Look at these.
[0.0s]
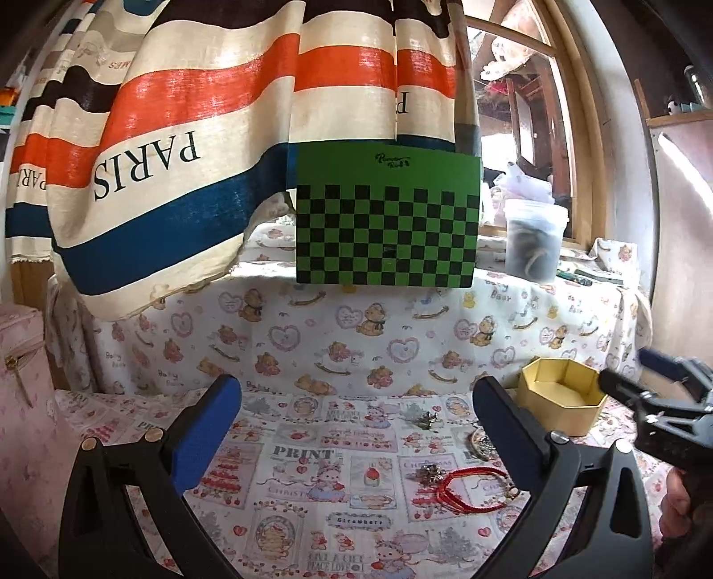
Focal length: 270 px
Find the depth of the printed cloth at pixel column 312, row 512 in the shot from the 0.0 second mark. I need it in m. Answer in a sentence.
The distance from the camera to the printed cloth at pixel column 312, row 512 in the shot from the 0.0 second mark is 0.150 m.
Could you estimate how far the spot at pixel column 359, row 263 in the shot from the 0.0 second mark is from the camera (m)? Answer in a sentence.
The z-distance from the camera to the spot at pixel column 359, row 263 in the shot from the 0.0 second mark is 0.250 m.
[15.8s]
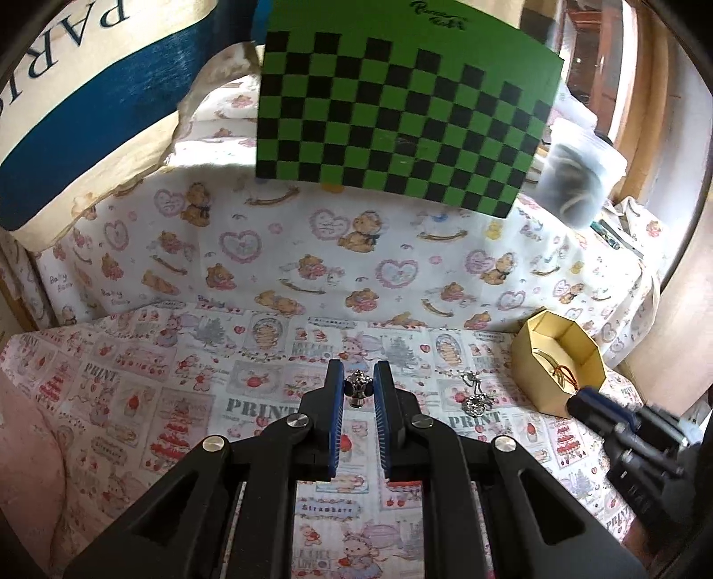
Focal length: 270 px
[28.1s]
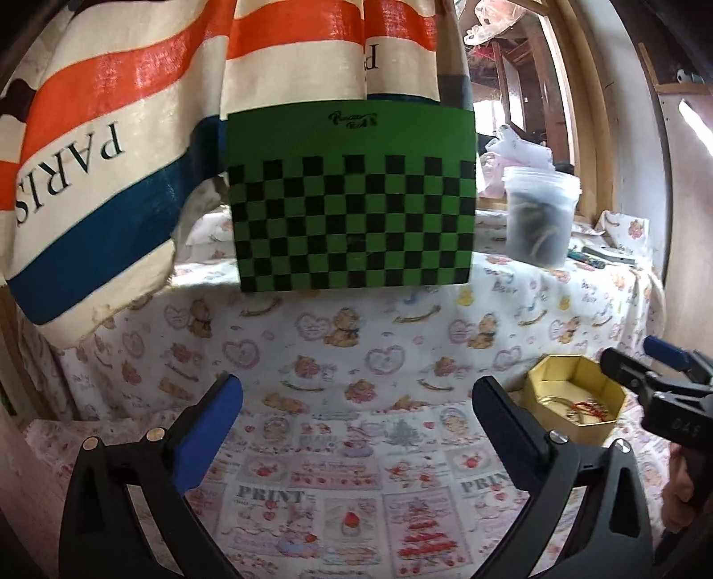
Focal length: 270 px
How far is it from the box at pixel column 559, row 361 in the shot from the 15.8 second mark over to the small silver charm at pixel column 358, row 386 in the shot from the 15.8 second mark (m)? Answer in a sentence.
Between the box at pixel column 559, row 361 in the shot from the 15.8 second mark and the small silver charm at pixel column 358, row 386 in the shot from the 15.8 second mark, the distance is 0.288 m.
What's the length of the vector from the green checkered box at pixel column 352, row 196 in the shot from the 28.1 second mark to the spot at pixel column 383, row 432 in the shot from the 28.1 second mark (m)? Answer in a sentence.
As the crow flies, the green checkered box at pixel column 352, row 196 in the shot from the 28.1 second mark to the spot at pixel column 383, row 432 in the shot from the 28.1 second mark is 0.203 m.
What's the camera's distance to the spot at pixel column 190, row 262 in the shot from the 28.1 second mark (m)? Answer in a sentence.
The spot at pixel column 190, row 262 in the shot from the 28.1 second mark sits 0.289 m from the camera.
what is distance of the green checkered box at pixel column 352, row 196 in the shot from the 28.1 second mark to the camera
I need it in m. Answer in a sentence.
The range from the camera to the green checkered box at pixel column 352, row 196 in the shot from the 28.1 second mark is 0.169 m.
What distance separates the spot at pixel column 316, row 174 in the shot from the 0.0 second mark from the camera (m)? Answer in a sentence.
The spot at pixel column 316, row 174 in the shot from the 0.0 second mark is at a depth of 0.224 m.
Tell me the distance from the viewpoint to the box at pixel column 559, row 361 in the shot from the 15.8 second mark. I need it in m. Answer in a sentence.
The camera's distance to the box at pixel column 559, row 361 in the shot from the 15.8 second mark comes out to 0.261 m.
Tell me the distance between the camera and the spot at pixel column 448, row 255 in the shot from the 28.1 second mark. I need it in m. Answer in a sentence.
The camera is separated from the spot at pixel column 448, row 255 in the shot from the 28.1 second mark by 0.188 m.
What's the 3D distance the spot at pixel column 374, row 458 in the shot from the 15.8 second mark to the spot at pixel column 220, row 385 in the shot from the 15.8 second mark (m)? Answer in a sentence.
The segment joining the spot at pixel column 374, row 458 in the shot from the 15.8 second mark and the spot at pixel column 220, row 385 in the shot from the 15.8 second mark has a length of 0.128 m.
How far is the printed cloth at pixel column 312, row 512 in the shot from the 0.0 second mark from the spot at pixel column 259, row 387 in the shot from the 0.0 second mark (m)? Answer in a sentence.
The distance from the printed cloth at pixel column 312, row 512 in the shot from the 0.0 second mark to the spot at pixel column 259, row 387 in the shot from the 0.0 second mark is 0.186 m.
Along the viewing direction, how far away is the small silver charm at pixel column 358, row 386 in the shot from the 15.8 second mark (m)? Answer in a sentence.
Looking through the camera, the small silver charm at pixel column 358, row 386 in the shot from the 15.8 second mark is about 0.125 m away.
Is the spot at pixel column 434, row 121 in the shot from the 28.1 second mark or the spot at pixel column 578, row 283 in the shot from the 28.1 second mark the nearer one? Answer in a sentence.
Between the spot at pixel column 434, row 121 in the shot from the 28.1 second mark and the spot at pixel column 578, row 283 in the shot from the 28.1 second mark, the lens is nearest to the spot at pixel column 434, row 121 in the shot from the 28.1 second mark.
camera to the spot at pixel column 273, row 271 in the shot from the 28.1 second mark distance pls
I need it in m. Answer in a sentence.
The spot at pixel column 273, row 271 in the shot from the 28.1 second mark appears at a camera distance of 0.186 m.
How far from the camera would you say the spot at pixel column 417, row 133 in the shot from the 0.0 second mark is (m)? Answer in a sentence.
The spot at pixel column 417, row 133 in the shot from the 0.0 second mark appears at a camera distance of 0.316 m.
